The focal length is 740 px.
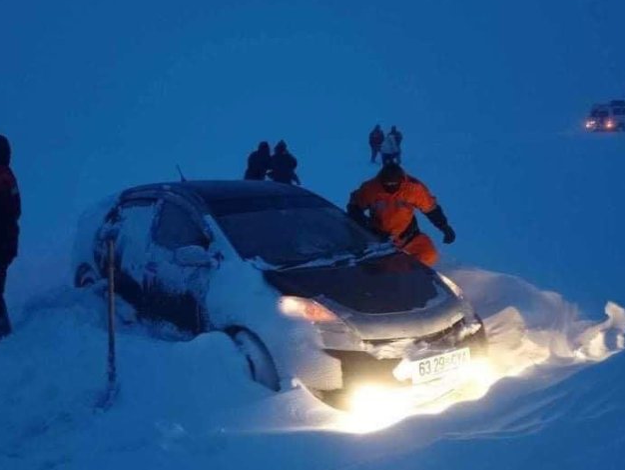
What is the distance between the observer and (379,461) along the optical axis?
3.65m

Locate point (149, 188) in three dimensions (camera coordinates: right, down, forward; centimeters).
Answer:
(-141, -40, 632)

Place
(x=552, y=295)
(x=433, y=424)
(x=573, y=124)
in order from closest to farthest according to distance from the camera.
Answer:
(x=433, y=424), (x=552, y=295), (x=573, y=124)

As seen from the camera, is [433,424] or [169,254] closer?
[433,424]

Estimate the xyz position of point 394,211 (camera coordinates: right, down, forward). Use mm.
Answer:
(758, -217, 6899)

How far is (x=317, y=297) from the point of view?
4704mm

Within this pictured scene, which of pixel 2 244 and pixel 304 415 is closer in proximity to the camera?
pixel 304 415

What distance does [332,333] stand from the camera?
4.50m

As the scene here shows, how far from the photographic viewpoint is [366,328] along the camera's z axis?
14.9ft

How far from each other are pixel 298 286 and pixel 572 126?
175 feet

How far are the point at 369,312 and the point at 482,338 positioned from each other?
3.11 feet

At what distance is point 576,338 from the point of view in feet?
19.0

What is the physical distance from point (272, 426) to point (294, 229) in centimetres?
204

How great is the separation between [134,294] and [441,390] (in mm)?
2596

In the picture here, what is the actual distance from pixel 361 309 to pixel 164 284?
170 centimetres

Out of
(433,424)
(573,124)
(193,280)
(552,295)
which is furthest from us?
(573,124)

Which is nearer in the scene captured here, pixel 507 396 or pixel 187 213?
pixel 507 396

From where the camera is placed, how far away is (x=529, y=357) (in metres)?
5.45

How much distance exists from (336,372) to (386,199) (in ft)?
9.06

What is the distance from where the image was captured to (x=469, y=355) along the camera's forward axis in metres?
4.92

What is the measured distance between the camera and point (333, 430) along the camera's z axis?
3.96 m

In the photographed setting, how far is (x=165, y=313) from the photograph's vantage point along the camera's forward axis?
5542mm

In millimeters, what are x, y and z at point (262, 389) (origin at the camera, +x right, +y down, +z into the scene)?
(-301, 918, 4424)
